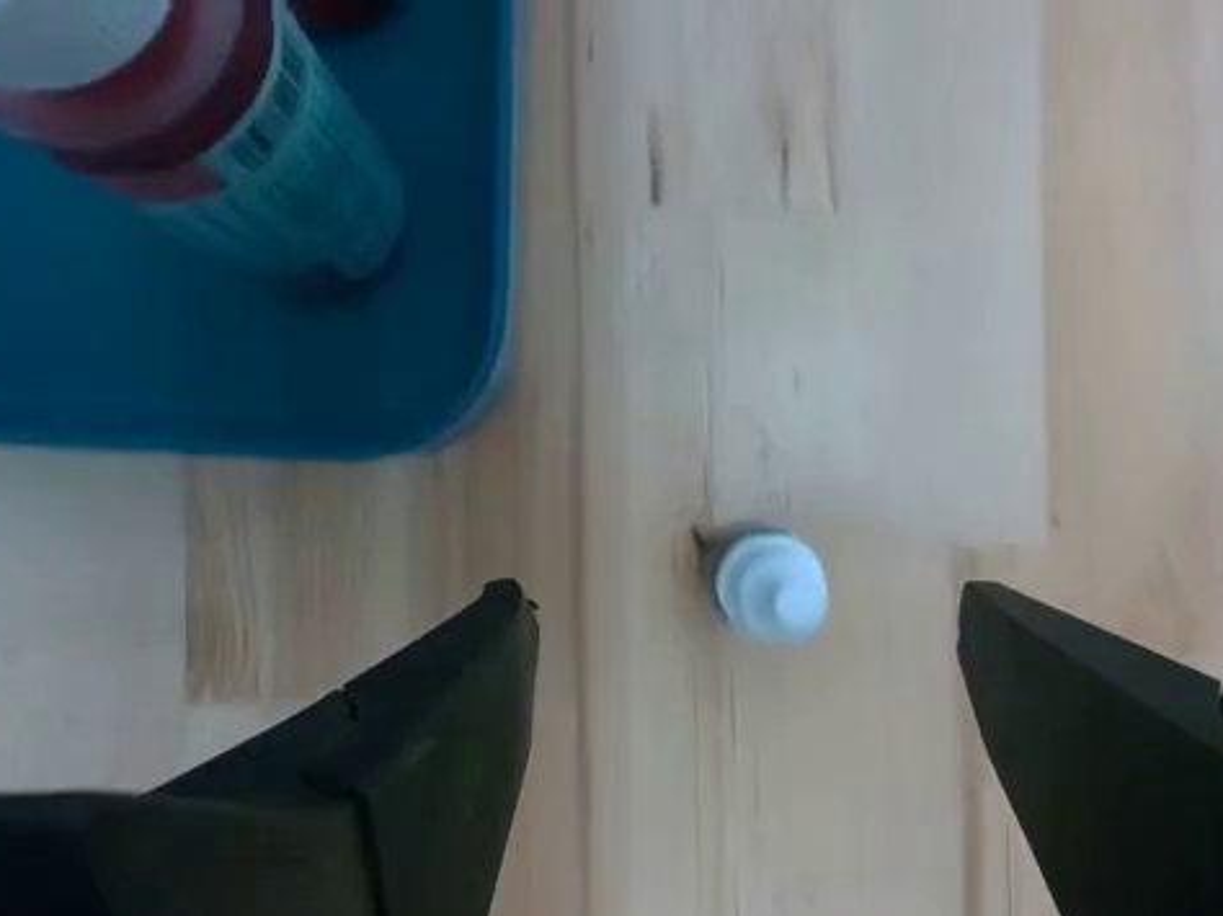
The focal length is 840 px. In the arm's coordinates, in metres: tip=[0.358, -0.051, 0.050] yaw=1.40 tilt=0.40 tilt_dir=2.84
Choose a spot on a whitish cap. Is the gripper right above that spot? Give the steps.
Whitish cap: at (765, 581)
Where the gripper would land: (729, 590)
Gap right in the picture: about 0.006 m
Gap up in the picture: about 0.002 m
Picture right, in the arm's axes = (cos(yaw), sin(yaw)) = (cos(1.40), sin(1.40)) = (0.170, 0.985)
Picture up, in the arm's axes = (-sin(yaw), cos(yaw)) = (-0.985, 0.170)
Move = gap right * picture right + gap up * picture up = 0.006 * (0.170, 0.985) + 0.002 * (-0.985, 0.170) = (-0.001, 0.006) m
New position = tip + move = (0.358, -0.051) + (-0.001, 0.006) = (0.357, -0.045) m
Length of the move = sqrt((-0.001)^2 + 0.006^2) = 0.006 m
Lined up (within 0.02 m)? 0.006 < 0.02, so yes
